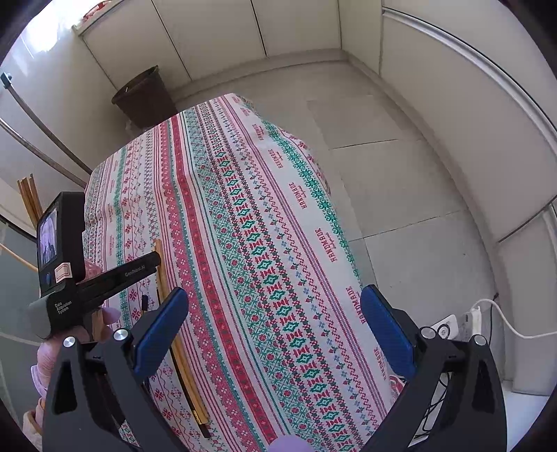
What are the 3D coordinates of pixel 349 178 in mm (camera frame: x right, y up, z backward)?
(209, 144, -565)

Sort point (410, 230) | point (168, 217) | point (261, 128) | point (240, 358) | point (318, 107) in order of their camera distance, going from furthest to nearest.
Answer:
point (318, 107), point (410, 230), point (261, 128), point (168, 217), point (240, 358)

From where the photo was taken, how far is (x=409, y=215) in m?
0.486

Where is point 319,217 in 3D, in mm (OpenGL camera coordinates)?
(50, 14, -242)

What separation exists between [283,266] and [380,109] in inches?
30.75

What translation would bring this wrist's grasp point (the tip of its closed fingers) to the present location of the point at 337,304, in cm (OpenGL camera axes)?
(6.1, -3.7, -6.8)

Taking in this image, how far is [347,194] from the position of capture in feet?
1.794

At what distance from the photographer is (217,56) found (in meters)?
0.772

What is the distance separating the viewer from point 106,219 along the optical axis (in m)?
0.323

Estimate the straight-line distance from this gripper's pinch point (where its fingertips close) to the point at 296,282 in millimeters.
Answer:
92

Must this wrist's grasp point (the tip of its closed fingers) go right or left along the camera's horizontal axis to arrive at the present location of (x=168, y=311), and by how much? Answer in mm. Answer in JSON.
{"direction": "left", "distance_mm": 51}

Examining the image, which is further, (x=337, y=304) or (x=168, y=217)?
(x=168, y=217)

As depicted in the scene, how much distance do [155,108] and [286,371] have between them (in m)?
1.027

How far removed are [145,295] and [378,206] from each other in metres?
0.544

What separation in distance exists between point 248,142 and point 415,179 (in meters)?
0.502

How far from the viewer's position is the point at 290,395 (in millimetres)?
168

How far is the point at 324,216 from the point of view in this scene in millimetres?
241

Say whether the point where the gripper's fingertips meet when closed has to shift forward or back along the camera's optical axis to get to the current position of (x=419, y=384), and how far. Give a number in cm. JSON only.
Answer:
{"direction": "back", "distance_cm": 8.9}

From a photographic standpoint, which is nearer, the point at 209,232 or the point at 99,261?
the point at 209,232

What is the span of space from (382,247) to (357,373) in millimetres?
369

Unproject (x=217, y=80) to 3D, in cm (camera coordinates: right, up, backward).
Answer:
(-30.5, 79.6, -90.7)

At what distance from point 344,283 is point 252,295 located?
97 millimetres

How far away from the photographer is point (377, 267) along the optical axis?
45.7 centimetres

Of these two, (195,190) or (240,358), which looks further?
(195,190)

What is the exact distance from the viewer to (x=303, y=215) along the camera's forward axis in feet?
0.809

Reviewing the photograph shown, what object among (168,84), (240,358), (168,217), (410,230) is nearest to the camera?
(240,358)

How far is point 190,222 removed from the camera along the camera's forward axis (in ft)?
0.905
